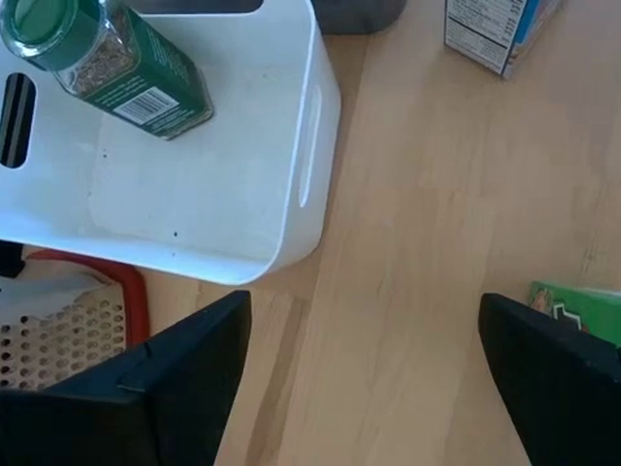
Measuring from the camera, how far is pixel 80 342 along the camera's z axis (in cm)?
26.4

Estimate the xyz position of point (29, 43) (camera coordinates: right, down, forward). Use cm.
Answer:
(-12.3, -8.3, 18.7)

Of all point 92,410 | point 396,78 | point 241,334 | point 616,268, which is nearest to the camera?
point 92,410

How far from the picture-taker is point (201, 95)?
0.27m

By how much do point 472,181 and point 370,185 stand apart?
0.06m

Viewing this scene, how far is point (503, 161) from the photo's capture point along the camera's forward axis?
0.755 feet

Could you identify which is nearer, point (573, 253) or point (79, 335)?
point (573, 253)

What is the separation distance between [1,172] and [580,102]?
33.2 centimetres

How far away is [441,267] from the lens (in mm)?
237

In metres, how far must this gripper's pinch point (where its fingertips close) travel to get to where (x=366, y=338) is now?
0.15

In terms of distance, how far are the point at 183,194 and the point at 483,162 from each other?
0.630 ft

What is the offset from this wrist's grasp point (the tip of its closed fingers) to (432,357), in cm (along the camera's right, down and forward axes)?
(5.6, 5.1, 12.7)

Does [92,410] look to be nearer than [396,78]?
Yes

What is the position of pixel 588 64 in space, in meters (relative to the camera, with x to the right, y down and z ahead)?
(0.150, -0.091, 0.220)

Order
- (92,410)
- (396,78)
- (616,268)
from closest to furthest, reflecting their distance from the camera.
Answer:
(92,410), (616,268), (396,78)

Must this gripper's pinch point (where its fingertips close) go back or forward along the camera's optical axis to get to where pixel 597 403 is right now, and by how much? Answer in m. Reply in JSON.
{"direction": "back", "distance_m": 0.045}

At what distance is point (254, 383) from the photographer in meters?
0.27

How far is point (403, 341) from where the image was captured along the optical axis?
9.49 inches

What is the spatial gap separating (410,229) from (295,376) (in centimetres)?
11.4

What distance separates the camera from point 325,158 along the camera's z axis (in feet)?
0.78

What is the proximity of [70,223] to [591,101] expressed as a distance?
1.083 ft

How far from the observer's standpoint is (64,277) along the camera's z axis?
26.6cm

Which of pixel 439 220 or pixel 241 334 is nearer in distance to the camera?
pixel 241 334

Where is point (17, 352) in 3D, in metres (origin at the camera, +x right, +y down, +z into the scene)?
(-0.163, 0.067, 0.236)

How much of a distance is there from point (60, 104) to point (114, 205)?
0.240ft

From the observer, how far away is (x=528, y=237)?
0.22m

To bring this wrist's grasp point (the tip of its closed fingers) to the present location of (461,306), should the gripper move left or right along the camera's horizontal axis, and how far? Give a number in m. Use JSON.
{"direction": "right", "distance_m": 0.071}
